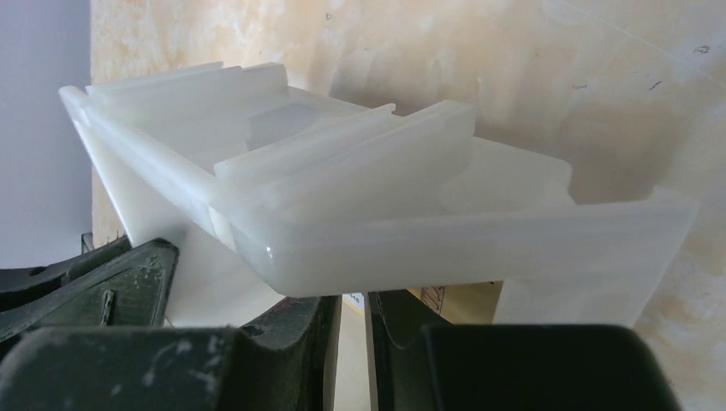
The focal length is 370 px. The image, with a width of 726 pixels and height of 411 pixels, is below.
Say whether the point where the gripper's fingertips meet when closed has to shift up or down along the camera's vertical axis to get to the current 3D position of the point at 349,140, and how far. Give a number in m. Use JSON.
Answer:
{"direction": "up", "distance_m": 0.039}

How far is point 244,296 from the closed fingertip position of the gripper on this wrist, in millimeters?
84

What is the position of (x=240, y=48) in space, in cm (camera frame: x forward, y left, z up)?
(24.7, 8.3, 10.7)

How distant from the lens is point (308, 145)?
0.331ft

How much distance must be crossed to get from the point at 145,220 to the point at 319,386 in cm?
13.2

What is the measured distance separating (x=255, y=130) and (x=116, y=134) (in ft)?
0.141

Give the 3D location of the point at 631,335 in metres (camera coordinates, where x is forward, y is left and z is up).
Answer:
(0.034, -0.025, -0.012)

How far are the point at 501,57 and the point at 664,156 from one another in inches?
2.40

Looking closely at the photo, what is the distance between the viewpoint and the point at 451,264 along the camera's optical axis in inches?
2.99

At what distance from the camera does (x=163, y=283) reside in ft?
0.578

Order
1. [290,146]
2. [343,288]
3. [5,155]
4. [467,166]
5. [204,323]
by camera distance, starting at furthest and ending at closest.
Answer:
1. [5,155]
2. [204,323]
3. [467,166]
4. [290,146]
5. [343,288]

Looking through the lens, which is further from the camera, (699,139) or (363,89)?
(363,89)

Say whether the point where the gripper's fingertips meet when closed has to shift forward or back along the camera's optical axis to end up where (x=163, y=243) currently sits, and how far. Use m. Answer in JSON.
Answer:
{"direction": "forward", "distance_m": 0.023}

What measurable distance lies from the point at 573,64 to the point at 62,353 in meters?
0.141

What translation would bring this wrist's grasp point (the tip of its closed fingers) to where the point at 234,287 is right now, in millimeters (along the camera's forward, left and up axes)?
(49, 65, -22)

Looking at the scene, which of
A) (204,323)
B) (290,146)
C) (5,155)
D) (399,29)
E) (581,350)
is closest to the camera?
(581,350)

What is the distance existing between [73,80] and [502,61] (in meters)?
0.606

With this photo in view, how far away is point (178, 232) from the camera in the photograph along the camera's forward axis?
0.576ft

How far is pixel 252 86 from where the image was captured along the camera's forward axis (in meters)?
0.151

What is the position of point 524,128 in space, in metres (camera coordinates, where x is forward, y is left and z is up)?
(0.131, -0.057, 0.028)

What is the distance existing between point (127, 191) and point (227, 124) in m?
0.058

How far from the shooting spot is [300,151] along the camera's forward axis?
0.322 feet

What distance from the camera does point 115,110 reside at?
0.400 ft

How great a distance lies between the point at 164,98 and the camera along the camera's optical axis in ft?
0.425

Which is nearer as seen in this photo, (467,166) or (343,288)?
(343,288)

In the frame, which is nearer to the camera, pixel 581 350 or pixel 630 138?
pixel 581 350

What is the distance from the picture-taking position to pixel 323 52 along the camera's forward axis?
19.5 cm
